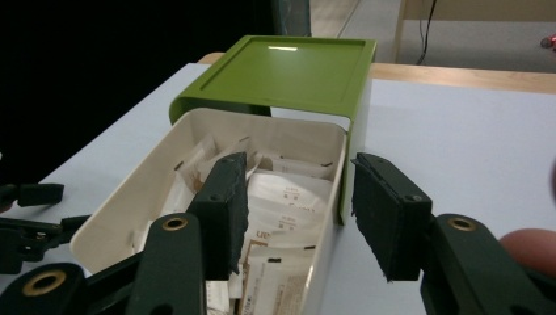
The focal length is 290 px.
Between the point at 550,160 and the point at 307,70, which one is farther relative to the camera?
the point at 550,160

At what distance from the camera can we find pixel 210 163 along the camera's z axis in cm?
21.5

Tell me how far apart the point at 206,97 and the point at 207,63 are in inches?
15.74

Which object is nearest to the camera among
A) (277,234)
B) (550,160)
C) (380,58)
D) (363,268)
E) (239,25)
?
(277,234)

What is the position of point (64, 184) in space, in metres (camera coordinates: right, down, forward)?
(-0.268, 0.034, 0.356)

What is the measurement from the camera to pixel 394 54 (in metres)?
1.653

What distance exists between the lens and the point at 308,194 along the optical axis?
21.5 centimetres

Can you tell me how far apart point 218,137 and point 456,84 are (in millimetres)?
396

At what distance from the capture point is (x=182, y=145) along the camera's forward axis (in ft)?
0.749

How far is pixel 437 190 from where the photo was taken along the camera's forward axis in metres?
0.284

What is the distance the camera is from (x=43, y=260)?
0.913ft

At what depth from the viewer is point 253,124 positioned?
0.724 feet

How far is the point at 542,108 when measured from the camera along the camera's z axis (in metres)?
0.352

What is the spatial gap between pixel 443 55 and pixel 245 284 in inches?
80.86

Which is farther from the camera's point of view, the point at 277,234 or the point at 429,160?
the point at 429,160

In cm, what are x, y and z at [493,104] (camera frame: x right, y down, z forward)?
(28.2, -6.9, 36.8)

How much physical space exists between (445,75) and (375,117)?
0.186 m

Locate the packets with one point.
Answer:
[282, 197]
